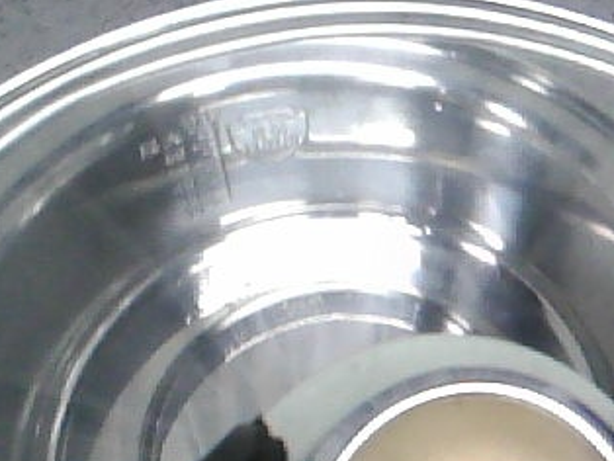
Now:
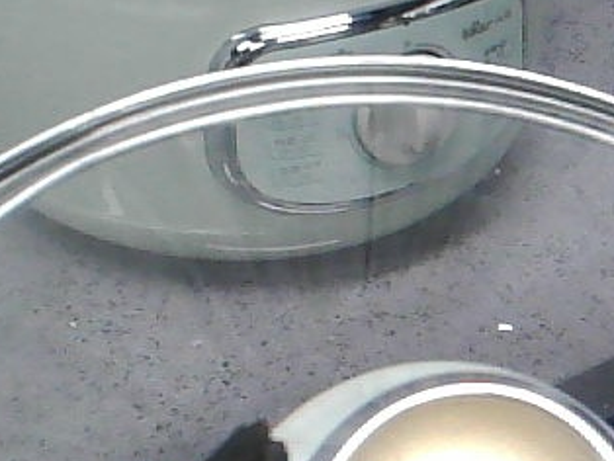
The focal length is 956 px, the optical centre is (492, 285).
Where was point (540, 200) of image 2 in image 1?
out of view
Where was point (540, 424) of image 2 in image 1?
moved
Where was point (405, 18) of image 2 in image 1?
out of view
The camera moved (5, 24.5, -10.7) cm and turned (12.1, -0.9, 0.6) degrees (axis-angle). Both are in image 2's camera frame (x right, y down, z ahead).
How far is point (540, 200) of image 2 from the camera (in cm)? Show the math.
Match in image 1: out of view, so can't triangulate
Estimated depth ≈ 42.5 cm
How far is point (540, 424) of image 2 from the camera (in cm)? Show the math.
Match in image 1: it moved, so can't triangulate
Estimated depth ≈ 11.2 cm
